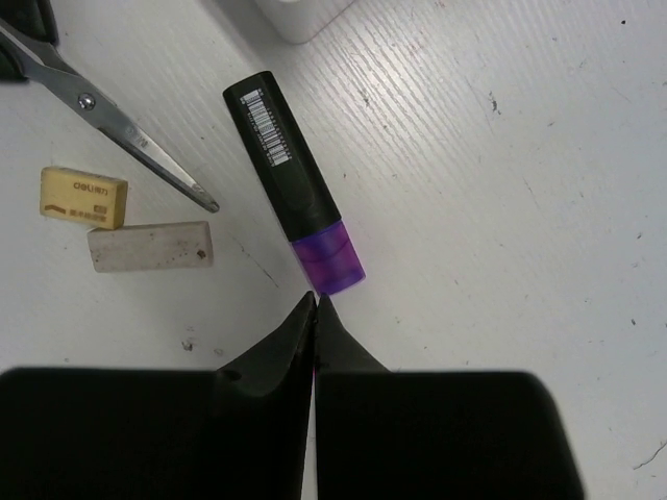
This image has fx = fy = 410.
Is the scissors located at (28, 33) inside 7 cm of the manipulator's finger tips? no
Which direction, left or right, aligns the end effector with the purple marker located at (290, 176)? left
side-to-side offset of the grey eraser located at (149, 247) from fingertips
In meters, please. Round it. 0.08 m left
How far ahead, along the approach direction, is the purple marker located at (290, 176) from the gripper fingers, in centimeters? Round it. 6 cm
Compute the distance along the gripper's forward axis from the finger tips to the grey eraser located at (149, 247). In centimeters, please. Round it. 4 cm
